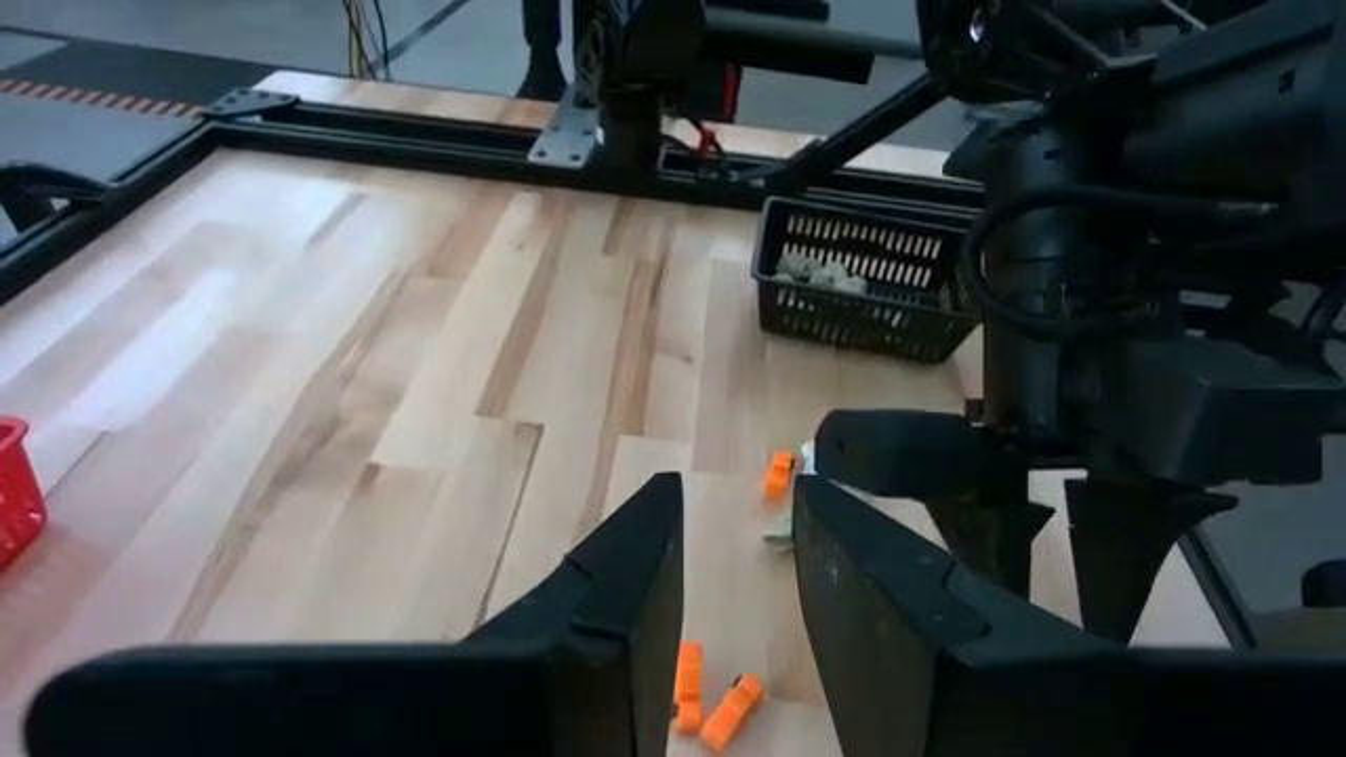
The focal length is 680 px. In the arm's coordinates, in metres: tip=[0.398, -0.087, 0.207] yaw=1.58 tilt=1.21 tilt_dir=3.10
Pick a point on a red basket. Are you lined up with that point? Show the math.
Red basket: at (22, 495)
Where the gripper would land if lowered straight down: below the picture
Error right in the picture ≈ -0.286 m
Error up in the picture ≈ 0.128 m
Picture right, in the arm's axes = (cos(yaw), sin(yaw)) = (cos(1.58), sin(1.58)) = (-0.009, 1.000)
Picture up, in the arm's axes = (-sin(yaw), cos(yaw)) = (-1.000, -0.009)
Move = error right × picture right + error up × picture up = -0.286 × (-0.009, 1.000) + 0.128 × (-1.000, -0.009) = (-0.125, -0.287) m
Goal = tip + move = (0.398, -0.087) + (-0.125, -0.287) = (0.273, -0.374) m
Distance to move = √((-0.125)² + (-0.287)²) = 0.313 m
Lined up (within 0.02 m)? 0.313 ≥ 0.02, so no
